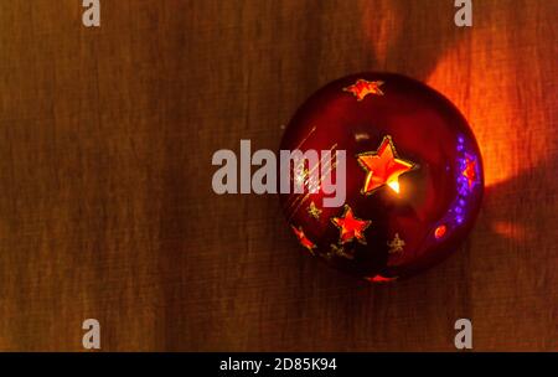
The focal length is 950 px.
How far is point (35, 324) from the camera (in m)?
0.566
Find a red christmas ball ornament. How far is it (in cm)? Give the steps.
Position in the image: (380, 175)
Opposite edges: (335, 81), (422, 269)
Span in the image = √((422 − 335)² + (269 − 81)²) = 207 px
Real span ≈ 10.0 cm
Depth = focal length × real span / span in the image = 950 × 10.0 / 207 = 45.9 cm
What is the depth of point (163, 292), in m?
0.557
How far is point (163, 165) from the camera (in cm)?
55.7
